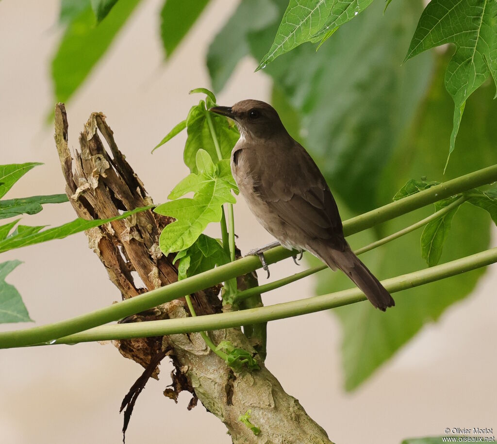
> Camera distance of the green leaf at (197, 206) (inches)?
I'd say 26.2 in.
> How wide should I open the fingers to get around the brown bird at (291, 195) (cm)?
roughly 6.4 cm
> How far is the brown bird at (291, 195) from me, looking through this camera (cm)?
The camera is 74.6 cm from the brown bird at (291, 195).
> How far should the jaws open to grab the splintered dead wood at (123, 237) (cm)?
About 6.8 cm.
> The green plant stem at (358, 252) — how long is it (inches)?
around 7.2 in
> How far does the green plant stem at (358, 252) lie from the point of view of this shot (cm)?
Looks like 69.0 cm.
